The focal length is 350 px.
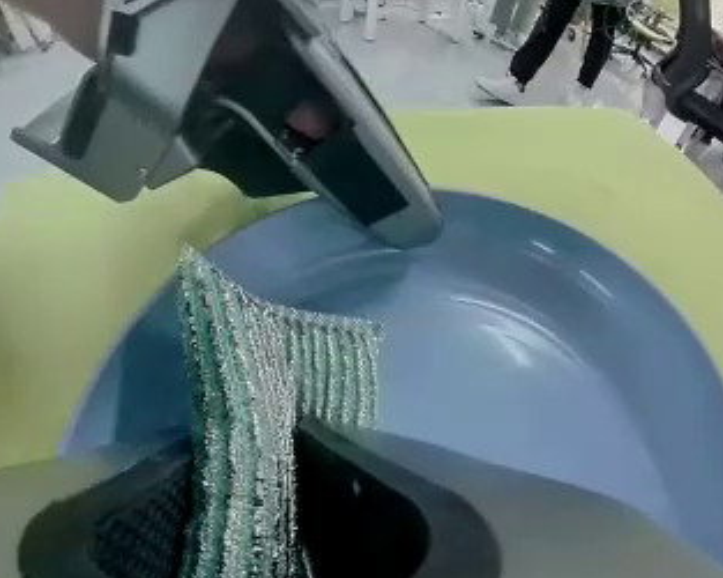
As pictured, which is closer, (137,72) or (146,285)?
(137,72)

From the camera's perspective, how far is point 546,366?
165mm

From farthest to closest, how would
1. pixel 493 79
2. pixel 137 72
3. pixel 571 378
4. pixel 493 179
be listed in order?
pixel 493 79, pixel 493 179, pixel 571 378, pixel 137 72

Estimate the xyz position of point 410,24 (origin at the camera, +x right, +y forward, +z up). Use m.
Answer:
(0.508, 2.450, 2.112)

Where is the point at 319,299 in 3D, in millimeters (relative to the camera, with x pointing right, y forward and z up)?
(-17, 150, -5)

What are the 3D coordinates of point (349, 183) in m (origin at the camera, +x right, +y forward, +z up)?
(-0.003, 0.123, 0.038)

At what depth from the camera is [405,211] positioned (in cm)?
14.1

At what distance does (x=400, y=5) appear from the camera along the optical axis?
2691mm

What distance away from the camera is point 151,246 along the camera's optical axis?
0.159m

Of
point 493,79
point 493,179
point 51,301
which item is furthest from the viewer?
point 493,79

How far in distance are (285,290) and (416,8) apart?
3669 mm

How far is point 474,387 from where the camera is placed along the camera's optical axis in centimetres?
15.4

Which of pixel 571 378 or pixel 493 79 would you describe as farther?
pixel 493 79

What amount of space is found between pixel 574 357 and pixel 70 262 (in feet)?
0.881

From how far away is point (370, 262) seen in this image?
158mm

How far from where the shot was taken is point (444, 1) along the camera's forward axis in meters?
2.820

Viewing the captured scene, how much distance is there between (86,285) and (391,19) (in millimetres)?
3221

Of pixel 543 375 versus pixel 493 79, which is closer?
pixel 543 375

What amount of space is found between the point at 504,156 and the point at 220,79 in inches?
8.82

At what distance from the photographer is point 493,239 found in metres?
0.167

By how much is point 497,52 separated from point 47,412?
10.413ft

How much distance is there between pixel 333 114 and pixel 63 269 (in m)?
0.162

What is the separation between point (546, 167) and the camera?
25.1 centimetres
